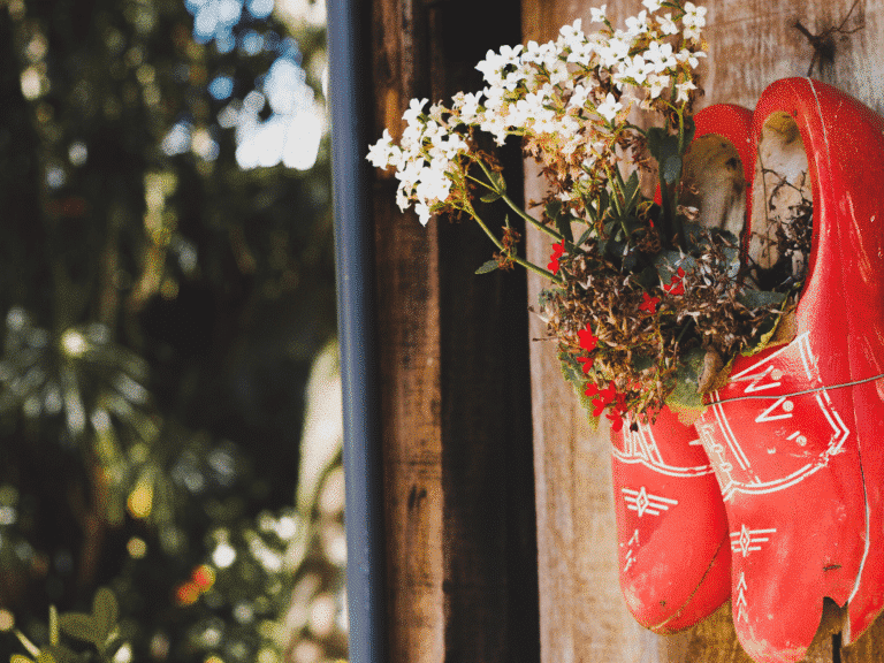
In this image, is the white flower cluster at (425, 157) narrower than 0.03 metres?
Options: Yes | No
No
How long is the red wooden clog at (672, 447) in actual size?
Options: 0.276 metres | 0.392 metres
0.276 metres
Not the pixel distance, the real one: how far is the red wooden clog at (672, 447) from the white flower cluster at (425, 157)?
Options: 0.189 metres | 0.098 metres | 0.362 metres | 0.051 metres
0.189 metres
